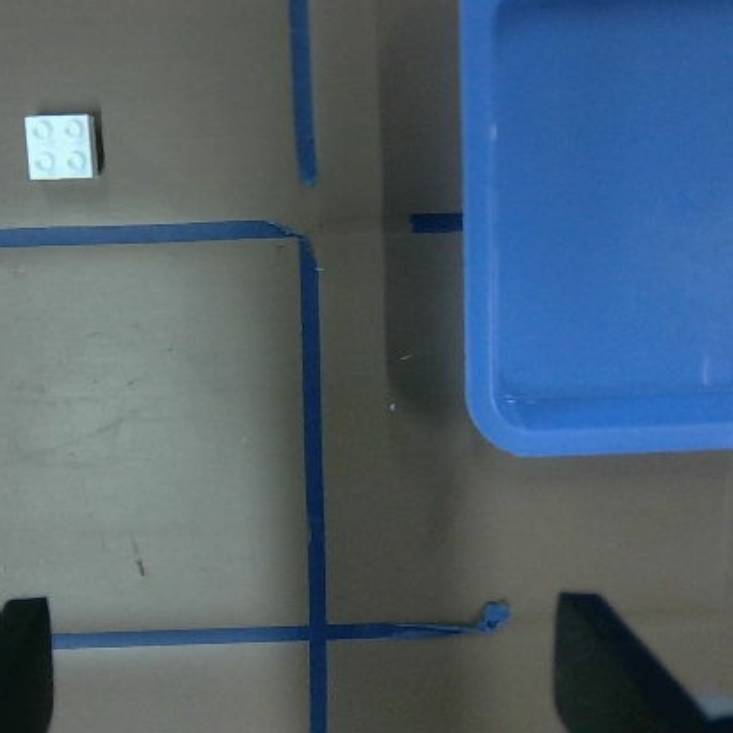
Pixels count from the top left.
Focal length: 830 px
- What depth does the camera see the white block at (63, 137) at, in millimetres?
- 439 millimetres
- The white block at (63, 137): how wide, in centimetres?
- 3.7 centimetres
